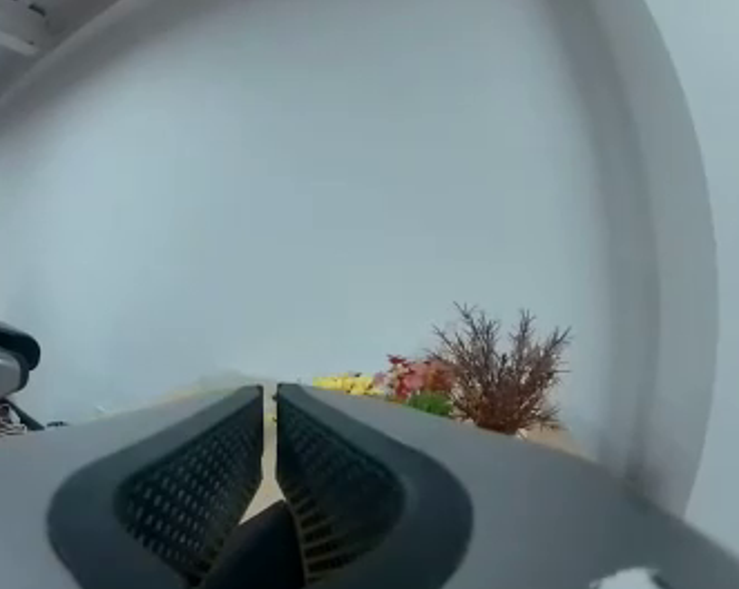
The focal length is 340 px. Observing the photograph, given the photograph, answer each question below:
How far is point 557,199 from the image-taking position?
0.92m

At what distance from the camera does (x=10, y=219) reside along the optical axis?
4.621 feet

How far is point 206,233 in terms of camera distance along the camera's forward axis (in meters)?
1.12

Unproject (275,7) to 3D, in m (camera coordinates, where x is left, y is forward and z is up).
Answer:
(0.320, 1.017, 1.154)

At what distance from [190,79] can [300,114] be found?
0.60m

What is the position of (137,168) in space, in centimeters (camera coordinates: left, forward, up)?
(100.9, 117.1, 53.5)

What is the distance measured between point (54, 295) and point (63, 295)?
0.312ft

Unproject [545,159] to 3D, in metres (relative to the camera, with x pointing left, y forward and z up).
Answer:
(-0.526, 0.917, 0.362)

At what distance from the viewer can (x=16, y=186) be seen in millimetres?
1388

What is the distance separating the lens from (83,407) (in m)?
1.30

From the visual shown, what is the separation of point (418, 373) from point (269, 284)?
2.113 ft

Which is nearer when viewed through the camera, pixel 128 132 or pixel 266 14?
pixel 266 14

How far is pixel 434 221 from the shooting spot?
98.3cm

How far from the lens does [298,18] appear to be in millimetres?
1006

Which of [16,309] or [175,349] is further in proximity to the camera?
[16,309]

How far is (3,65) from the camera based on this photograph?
1.34 meters

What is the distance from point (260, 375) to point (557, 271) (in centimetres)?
95.7

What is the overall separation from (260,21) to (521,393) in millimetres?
1496

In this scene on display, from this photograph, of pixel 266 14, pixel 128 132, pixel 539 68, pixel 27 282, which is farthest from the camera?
pixel 27 282

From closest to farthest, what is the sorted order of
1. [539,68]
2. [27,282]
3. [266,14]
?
[539,68], [266,14], [27,282]

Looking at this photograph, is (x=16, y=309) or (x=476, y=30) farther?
(x=16, y=309)

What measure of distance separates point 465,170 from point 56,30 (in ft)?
9.30

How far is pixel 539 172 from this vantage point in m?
0.92
